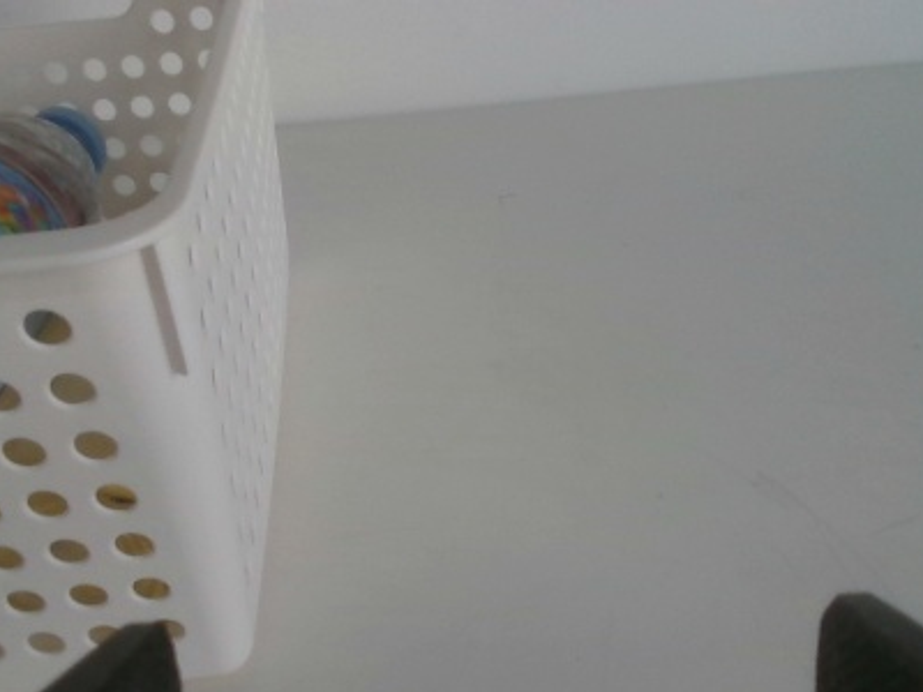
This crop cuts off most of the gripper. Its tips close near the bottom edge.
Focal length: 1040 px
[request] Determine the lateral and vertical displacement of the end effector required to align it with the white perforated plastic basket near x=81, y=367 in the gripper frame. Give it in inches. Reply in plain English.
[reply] Slide 3.2 inches left and 0.2 inches up.
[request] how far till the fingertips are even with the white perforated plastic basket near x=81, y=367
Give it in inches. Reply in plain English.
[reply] Estimated 3.8 inches.
